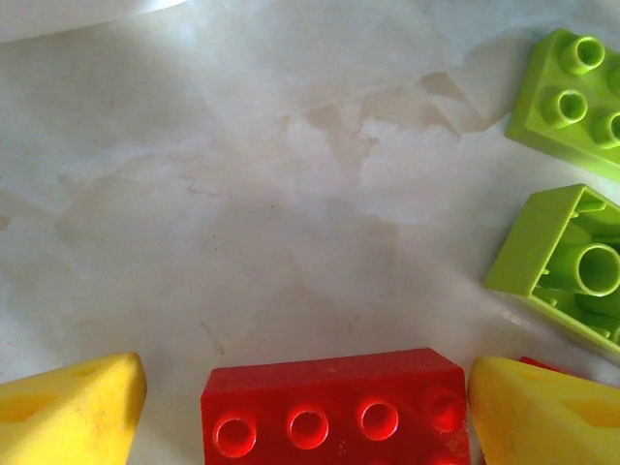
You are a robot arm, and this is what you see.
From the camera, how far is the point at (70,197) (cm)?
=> Estimated at 10.3 centimeters.
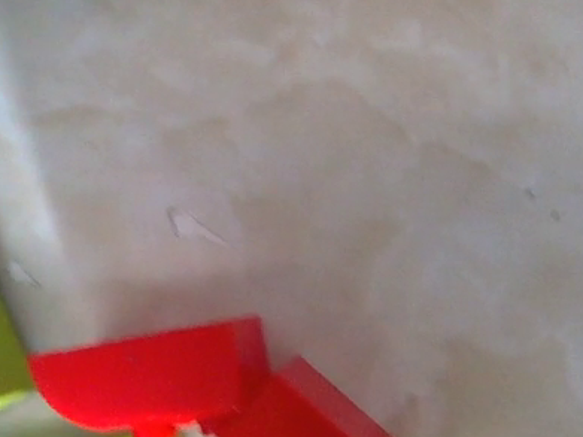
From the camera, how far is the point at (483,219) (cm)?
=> Estimated at 14.6 centimeters.
